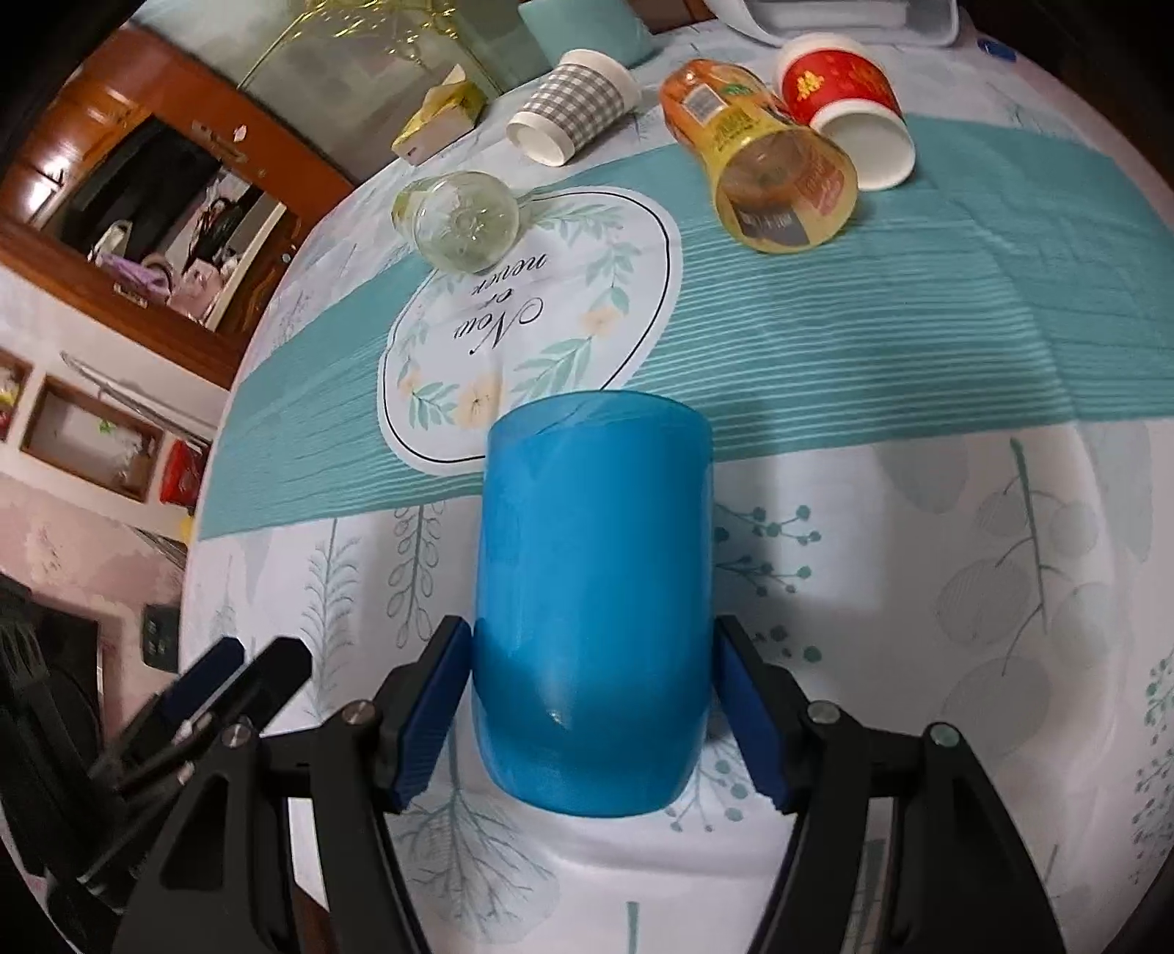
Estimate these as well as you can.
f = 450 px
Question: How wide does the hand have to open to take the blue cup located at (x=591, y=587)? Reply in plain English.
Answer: Maybe 5.8 centimetres.

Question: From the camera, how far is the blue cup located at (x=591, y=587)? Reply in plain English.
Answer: 9.4 centimetres.

